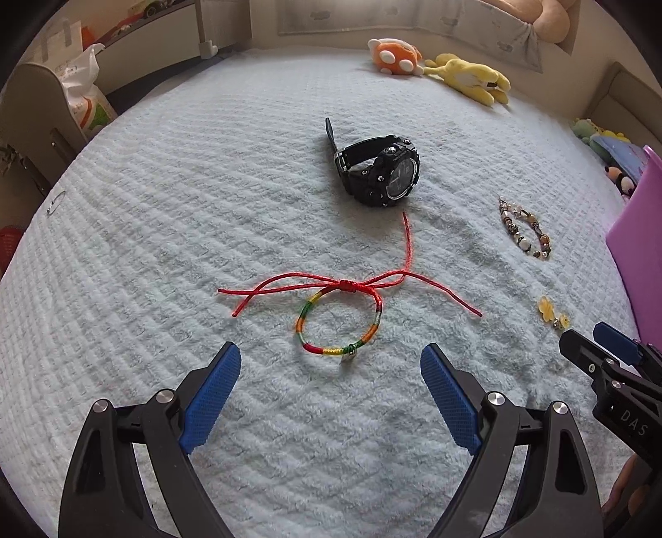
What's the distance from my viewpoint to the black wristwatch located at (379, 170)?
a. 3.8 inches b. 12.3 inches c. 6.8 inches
c

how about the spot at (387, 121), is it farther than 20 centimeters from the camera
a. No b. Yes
b

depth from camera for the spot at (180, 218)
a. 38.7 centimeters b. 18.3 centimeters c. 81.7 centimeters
b

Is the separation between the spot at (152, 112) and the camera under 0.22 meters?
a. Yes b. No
b

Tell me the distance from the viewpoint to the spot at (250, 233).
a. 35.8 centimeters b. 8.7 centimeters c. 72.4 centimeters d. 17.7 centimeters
d

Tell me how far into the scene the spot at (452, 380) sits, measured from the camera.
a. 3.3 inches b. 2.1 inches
a

